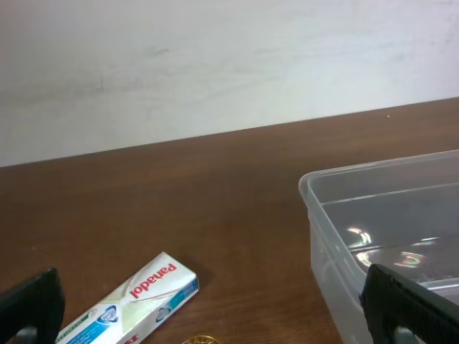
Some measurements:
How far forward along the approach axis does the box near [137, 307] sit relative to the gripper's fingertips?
0.110m
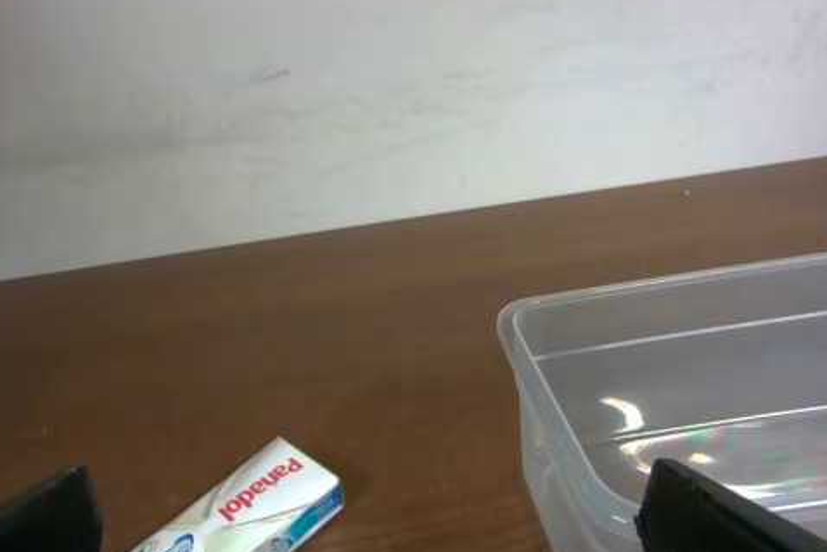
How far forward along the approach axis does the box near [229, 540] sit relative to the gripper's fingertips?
0.109m
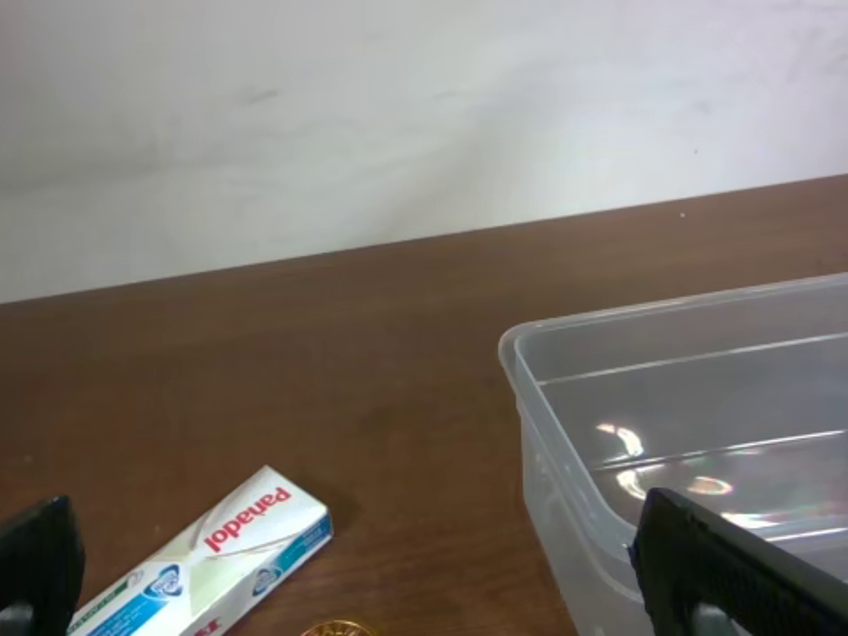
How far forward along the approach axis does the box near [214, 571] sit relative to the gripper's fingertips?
0.109m
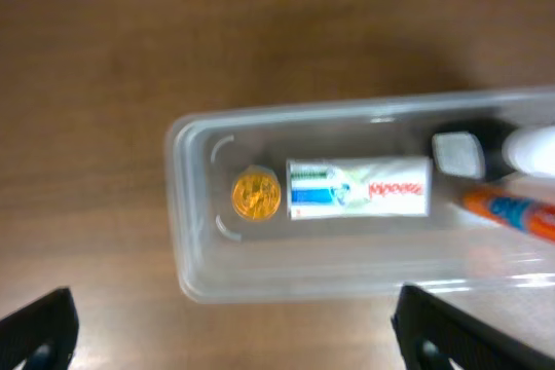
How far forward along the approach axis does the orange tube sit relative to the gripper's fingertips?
0.138m
